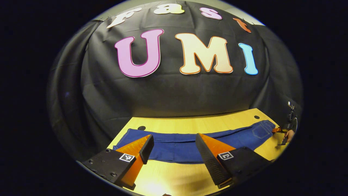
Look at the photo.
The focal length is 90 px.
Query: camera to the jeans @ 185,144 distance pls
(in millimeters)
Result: ~371 mm.
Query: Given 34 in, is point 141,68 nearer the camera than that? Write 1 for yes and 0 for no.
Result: 1
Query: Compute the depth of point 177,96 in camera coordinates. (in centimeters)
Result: ~51.2 cm.
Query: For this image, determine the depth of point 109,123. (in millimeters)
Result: ~614 mm.
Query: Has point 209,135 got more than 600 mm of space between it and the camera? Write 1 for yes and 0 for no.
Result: 0
